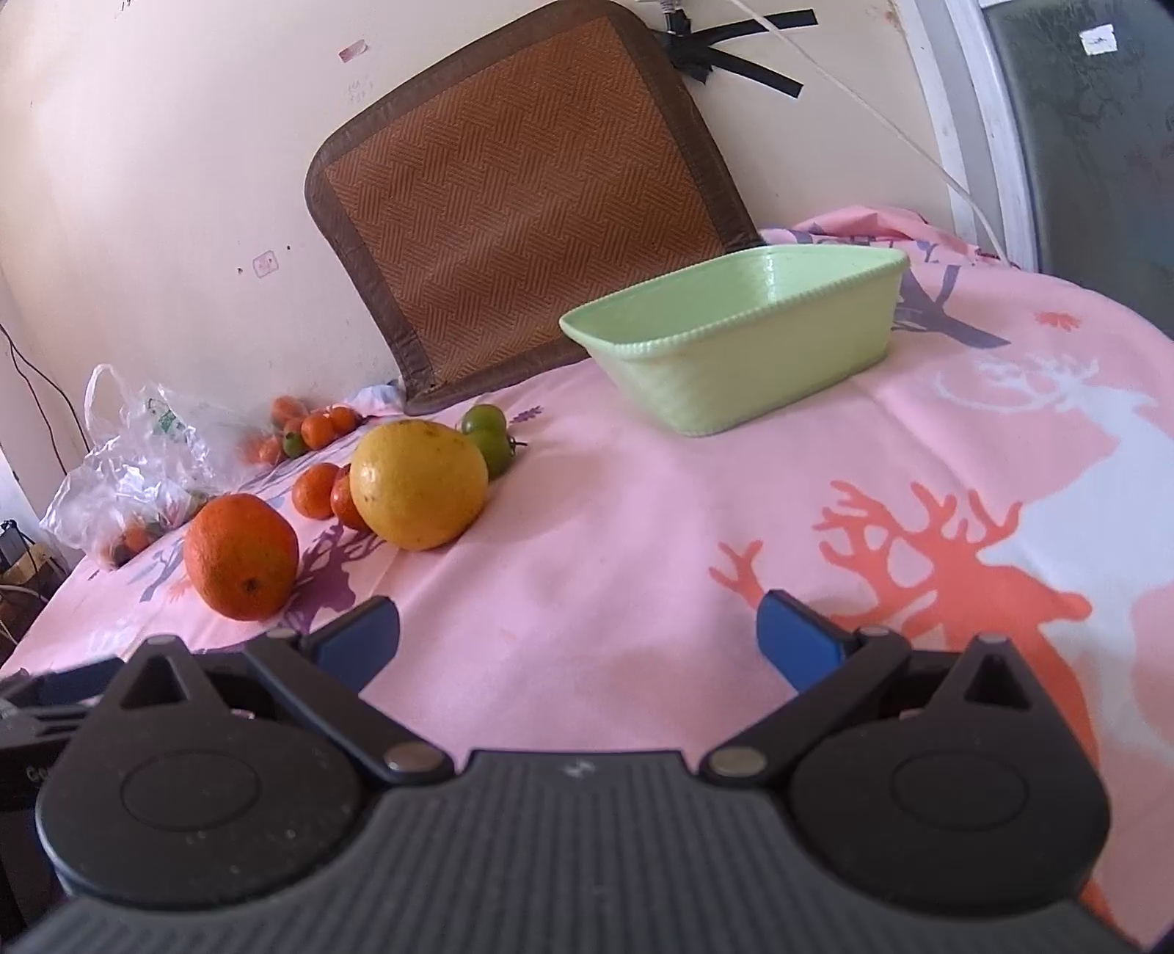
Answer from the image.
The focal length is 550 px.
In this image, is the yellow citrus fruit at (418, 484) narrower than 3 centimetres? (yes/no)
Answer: No.
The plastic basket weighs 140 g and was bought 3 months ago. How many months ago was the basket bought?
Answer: 3 months
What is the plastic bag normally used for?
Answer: carrying things
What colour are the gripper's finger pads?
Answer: blue
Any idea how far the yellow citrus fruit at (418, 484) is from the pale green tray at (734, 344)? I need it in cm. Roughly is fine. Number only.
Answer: 15
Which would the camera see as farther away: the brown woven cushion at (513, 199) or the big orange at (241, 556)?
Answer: brown woven cushion
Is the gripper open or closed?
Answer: open
